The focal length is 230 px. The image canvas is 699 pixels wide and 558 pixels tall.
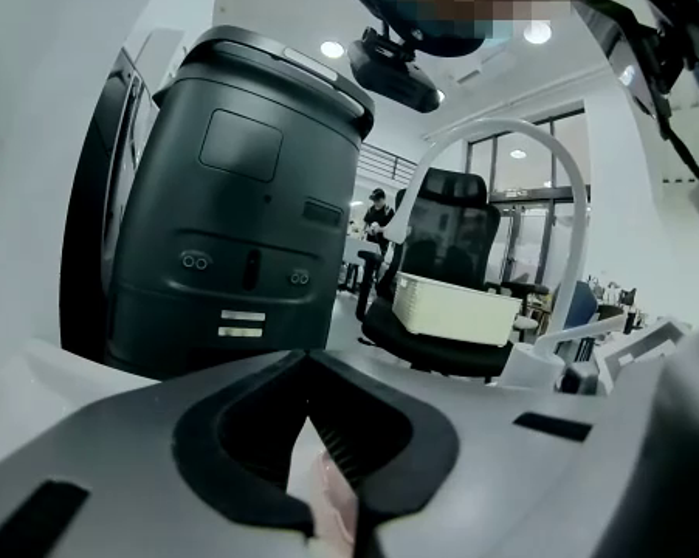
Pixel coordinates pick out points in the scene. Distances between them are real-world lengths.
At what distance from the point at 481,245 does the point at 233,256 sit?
1.032m

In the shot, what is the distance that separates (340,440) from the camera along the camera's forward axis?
8.9cm

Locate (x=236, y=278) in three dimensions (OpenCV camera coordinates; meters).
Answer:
(-0.223, 0.003, 0.429)

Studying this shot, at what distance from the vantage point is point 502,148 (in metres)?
4.734

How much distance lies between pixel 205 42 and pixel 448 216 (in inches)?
44.12

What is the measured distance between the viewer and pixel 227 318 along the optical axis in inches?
17.13

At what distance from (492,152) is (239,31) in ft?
21.756

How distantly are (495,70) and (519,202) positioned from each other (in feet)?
9.099

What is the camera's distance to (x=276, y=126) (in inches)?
15.65

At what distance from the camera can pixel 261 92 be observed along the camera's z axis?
1.175 feet

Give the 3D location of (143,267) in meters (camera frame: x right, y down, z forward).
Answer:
(-0.373, -0.007, 0.328)

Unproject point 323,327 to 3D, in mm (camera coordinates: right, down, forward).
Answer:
(-66, 128, 608)

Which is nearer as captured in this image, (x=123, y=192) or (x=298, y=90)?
(x=298, y=90)

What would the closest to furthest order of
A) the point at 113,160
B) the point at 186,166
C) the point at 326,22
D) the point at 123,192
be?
the point at 186,166
the point at 113,160
the point at 123,192
the point at 326,22

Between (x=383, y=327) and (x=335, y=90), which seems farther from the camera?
(x=383, y=327)

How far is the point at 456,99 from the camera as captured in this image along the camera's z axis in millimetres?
4526

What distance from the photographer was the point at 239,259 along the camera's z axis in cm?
42.4

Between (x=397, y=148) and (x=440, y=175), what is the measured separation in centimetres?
569.5

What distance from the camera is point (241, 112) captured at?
349mm

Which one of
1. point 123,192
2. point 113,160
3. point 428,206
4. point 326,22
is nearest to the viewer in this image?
point 113,160

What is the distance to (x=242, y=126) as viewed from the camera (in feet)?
1.175

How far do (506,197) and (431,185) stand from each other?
16.399ft

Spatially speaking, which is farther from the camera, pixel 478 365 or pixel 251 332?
pixel 478 365
